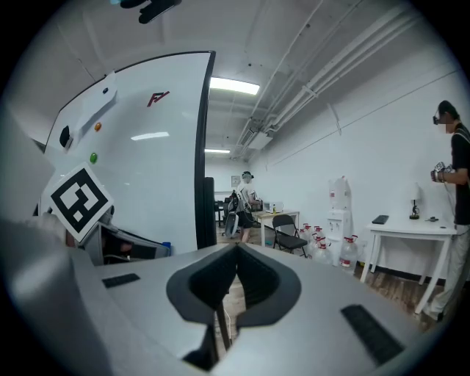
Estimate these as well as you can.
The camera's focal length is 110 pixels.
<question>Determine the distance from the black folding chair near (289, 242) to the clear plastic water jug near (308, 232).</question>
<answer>49.6 centimetres</answer>
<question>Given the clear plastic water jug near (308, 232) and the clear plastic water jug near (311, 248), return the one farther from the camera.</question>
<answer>The clear plastic water jug near (308, 232)</answer>
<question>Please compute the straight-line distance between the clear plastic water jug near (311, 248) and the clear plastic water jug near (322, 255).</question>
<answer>31.4 centimetres</answer>
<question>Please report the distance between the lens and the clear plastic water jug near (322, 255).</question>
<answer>104.0 centimetres</answer>
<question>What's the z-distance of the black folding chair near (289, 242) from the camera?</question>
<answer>158.9 centimetres</answer>
